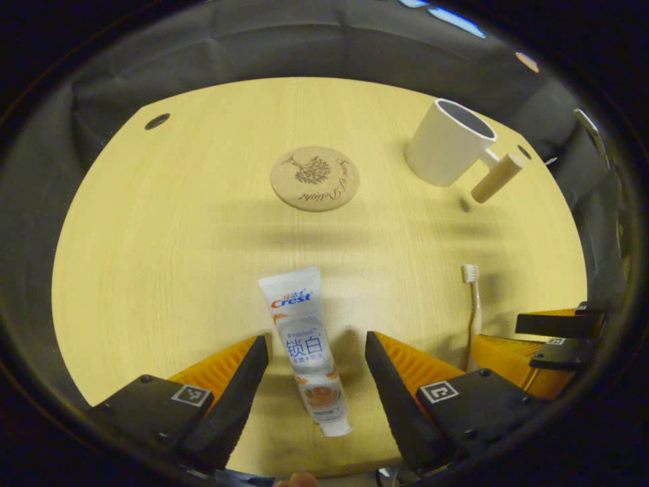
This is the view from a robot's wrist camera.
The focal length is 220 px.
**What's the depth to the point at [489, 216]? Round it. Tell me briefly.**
It's roughly 22 cm from the lens.

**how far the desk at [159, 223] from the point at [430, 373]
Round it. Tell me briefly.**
That's roughly 26 cm.

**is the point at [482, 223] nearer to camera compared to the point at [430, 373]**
no

